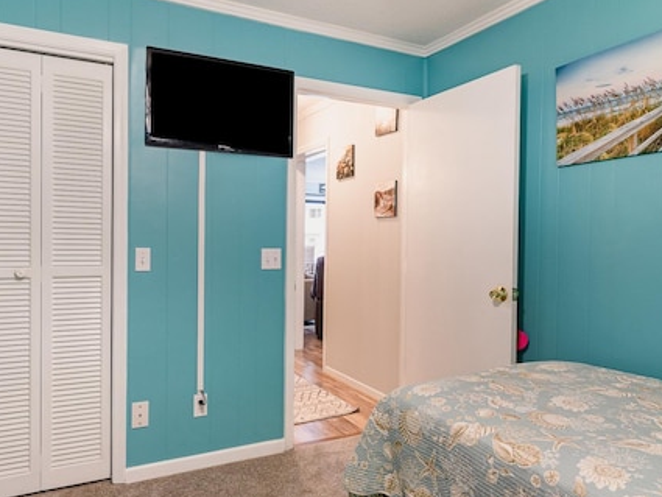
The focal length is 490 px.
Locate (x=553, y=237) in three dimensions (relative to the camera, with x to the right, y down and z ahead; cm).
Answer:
(106, -5, 242)

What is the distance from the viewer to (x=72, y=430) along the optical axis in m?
2.27

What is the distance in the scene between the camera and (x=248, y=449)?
8.67ft

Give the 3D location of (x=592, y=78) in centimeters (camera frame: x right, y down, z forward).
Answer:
(114, -74, 223)

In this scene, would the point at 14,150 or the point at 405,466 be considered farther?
the point at 14,150

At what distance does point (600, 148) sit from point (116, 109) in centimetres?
221

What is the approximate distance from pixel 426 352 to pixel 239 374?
110cm

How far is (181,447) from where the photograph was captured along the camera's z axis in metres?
2.48

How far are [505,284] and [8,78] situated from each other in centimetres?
247

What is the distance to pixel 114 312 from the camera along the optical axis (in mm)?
2315

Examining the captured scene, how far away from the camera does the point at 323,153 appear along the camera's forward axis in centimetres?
472

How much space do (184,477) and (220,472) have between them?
0.18 metres

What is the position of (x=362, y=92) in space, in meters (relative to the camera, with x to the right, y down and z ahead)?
(0.18, -0.93, 2.97)

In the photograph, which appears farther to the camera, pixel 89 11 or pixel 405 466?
pixel 89 11

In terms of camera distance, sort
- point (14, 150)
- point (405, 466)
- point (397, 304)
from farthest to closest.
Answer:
1. point (397, 304)
2. point (14, 150)
3. point (405, 466)

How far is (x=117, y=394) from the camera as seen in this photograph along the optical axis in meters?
2.32

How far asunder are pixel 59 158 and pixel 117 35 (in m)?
0.65

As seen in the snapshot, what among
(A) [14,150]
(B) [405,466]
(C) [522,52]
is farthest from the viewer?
(C) [522,52]

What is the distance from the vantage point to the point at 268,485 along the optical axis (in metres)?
2.35

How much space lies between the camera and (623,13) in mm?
2136

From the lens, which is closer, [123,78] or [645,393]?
[645,393]

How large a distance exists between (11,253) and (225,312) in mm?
1027

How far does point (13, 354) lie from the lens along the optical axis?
2148 millimetres
